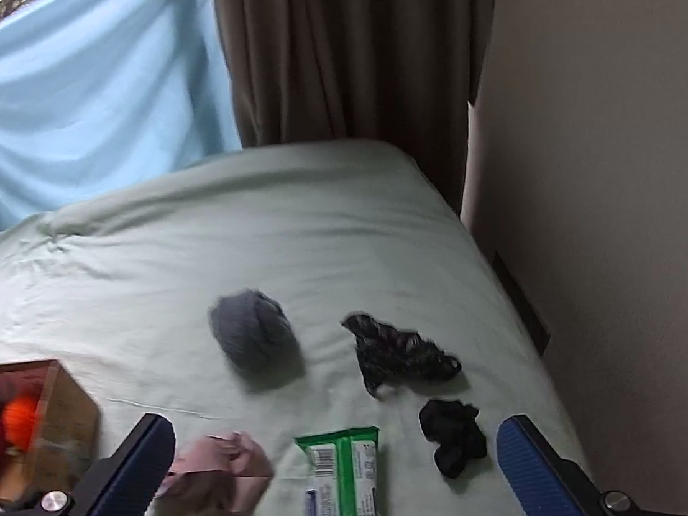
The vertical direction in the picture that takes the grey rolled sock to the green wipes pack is down.
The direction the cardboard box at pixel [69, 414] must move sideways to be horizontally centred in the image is right.
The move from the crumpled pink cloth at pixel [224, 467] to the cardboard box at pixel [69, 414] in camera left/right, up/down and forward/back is 18.5cm to the left, 2.7cm up and 2.0cm forward.
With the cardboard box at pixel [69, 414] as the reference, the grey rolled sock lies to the right in the picture.
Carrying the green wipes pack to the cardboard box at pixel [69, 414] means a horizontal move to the left in the frame.
